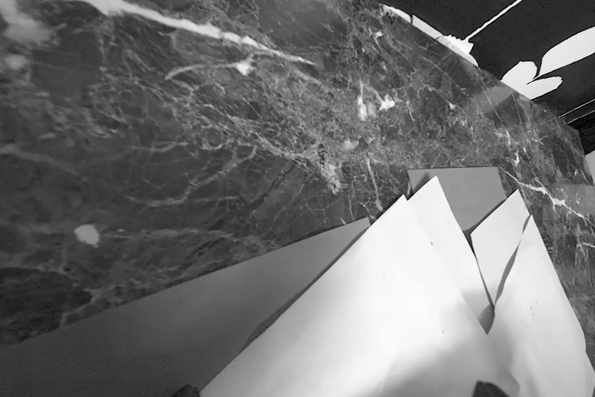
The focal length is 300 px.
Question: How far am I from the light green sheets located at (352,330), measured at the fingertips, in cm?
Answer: approx. 4.6 cm

